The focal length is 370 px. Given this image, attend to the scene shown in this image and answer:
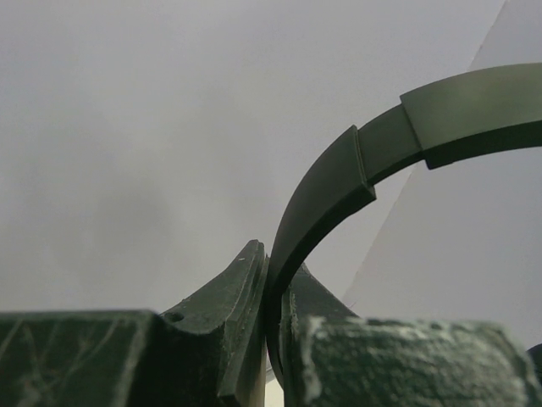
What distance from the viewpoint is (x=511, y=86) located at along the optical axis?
0.062 meters

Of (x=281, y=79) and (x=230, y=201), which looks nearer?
(x=281, y=79)

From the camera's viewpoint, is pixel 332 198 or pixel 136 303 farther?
pixel 136 303

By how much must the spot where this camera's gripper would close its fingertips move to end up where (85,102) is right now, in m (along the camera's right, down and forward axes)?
(-0.143, -0.096, 0.135)

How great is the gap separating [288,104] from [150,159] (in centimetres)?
14.9

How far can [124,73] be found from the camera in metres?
0.288

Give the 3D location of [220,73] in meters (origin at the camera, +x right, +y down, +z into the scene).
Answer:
(-0.044, -0.115, 0.326)

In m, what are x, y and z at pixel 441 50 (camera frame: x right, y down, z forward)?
(0.220, -0.197, 0.461)

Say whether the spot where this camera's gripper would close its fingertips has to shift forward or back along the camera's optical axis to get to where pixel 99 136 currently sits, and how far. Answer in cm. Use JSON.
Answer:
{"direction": "forward", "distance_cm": 15.1}

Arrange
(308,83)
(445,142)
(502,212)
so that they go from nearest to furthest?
(445,142) < (308,83) < (502,212)

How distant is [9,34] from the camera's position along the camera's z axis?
0.804 ft

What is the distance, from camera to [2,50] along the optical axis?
247 mm

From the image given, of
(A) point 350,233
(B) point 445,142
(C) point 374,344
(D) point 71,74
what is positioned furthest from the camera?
(A) point 350,233

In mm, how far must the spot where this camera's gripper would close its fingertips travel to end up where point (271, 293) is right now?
55

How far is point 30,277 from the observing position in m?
0.329

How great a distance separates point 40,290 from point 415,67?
1.570 ft

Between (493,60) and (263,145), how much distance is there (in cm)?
37.4

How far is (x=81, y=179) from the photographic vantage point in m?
0.309

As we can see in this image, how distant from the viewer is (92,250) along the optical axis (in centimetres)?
34.7

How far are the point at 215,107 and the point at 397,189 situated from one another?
416mm

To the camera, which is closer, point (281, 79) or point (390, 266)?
point (281, 79)

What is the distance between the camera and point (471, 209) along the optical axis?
55.2 cm

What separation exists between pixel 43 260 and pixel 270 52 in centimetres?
27.5

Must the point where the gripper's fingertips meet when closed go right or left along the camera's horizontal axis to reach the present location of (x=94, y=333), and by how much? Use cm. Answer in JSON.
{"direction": "left", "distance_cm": 1.8}

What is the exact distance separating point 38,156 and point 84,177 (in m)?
0.036

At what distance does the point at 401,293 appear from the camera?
0.686 m

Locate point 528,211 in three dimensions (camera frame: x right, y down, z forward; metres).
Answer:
(0.357, 0.011, 0.487)
